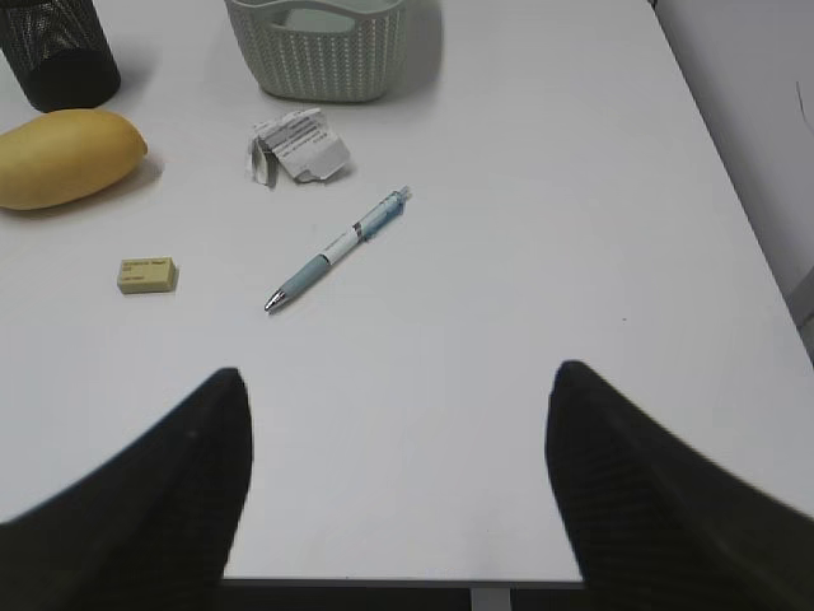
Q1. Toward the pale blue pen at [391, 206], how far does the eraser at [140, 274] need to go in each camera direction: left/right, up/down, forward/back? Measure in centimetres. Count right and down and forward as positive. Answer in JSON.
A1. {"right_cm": 16.0, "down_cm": -5.0, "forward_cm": 4.7}

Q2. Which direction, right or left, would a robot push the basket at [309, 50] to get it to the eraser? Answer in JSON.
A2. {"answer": "left"}

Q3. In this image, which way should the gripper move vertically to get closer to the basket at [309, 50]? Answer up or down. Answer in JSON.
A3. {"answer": "up"}

